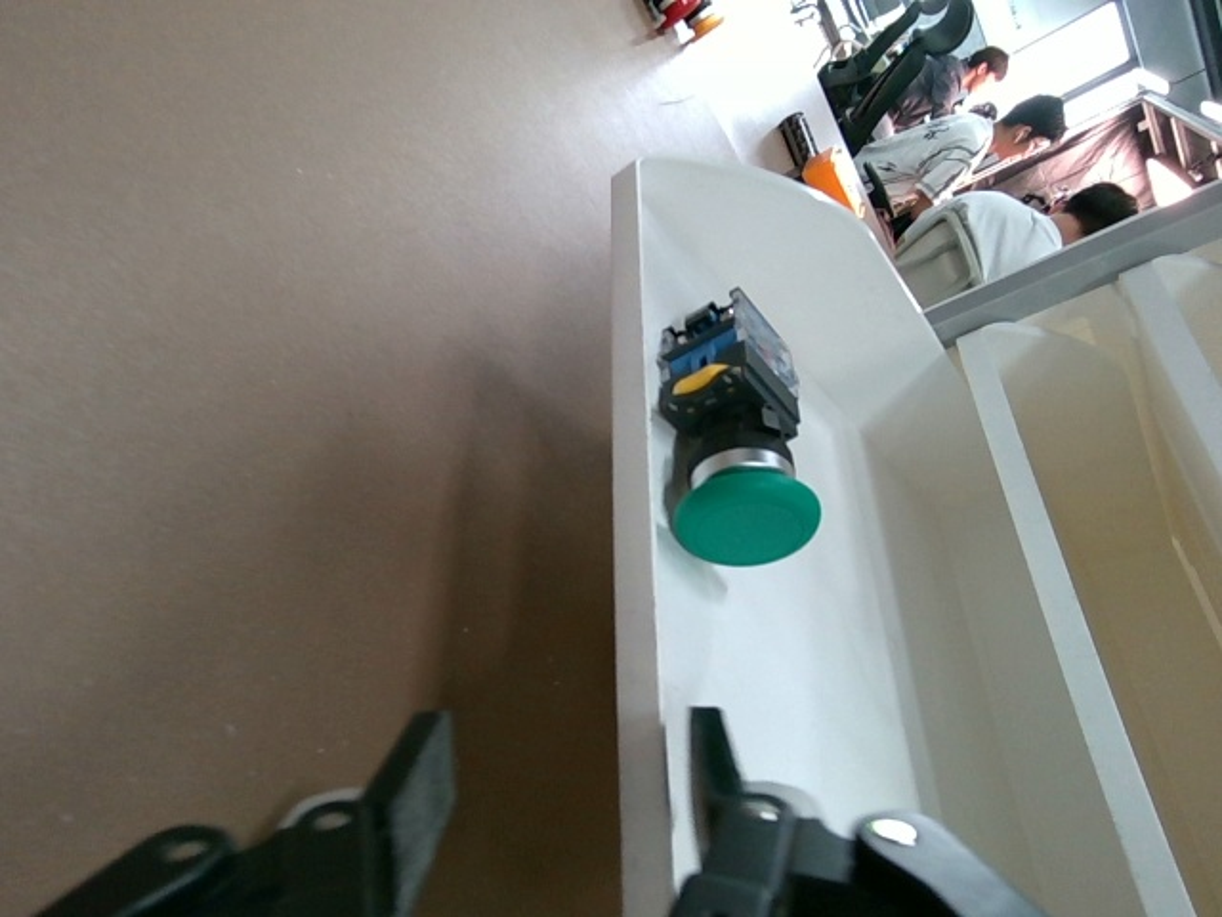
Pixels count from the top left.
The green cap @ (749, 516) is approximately 3.9 centimeters in width.
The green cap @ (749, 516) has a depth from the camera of 19.6 centimeters.
